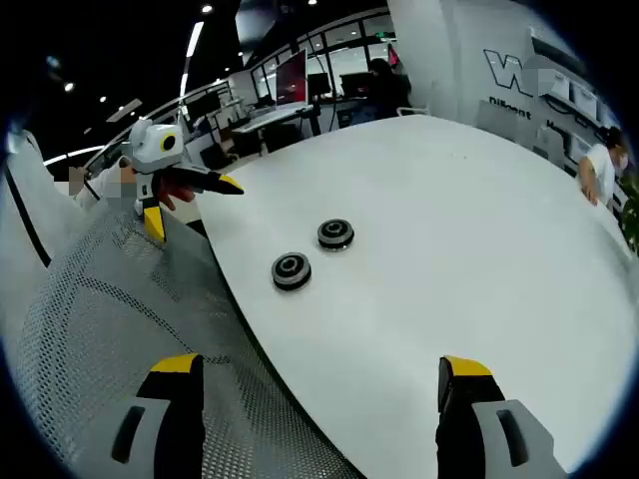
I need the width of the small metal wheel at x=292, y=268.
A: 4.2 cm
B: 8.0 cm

A

